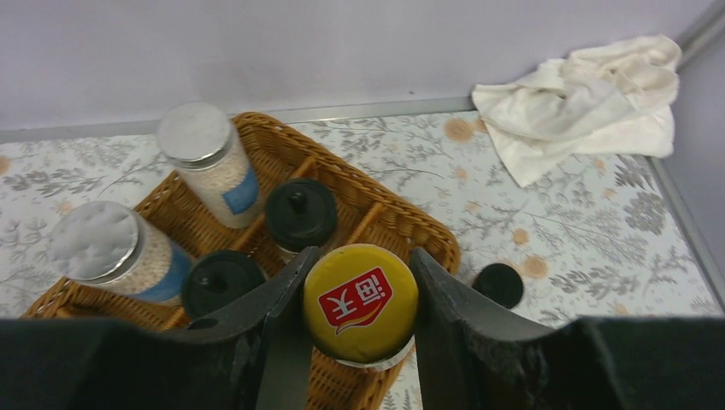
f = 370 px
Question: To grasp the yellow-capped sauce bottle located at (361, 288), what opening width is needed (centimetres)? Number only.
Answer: 3.1

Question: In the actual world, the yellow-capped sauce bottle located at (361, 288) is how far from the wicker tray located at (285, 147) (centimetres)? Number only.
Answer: 34.9

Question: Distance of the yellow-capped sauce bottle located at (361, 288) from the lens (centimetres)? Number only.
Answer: 10.0

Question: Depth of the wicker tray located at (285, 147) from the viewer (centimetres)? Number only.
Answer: 42.4

